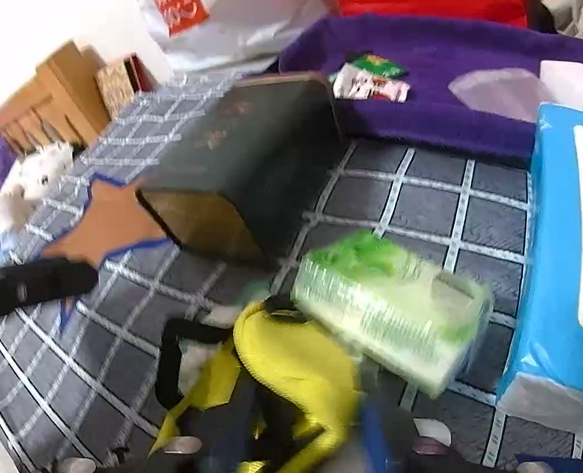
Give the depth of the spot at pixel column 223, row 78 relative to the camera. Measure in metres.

0.413 m

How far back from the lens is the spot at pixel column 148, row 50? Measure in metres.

0.692 m

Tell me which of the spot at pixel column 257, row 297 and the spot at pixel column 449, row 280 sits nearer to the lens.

the spot at pixel column 449, row 280

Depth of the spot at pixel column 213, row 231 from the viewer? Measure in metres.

0.190 m

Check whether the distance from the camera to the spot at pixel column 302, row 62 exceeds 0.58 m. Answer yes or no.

no

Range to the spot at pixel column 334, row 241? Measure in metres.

0.199 m

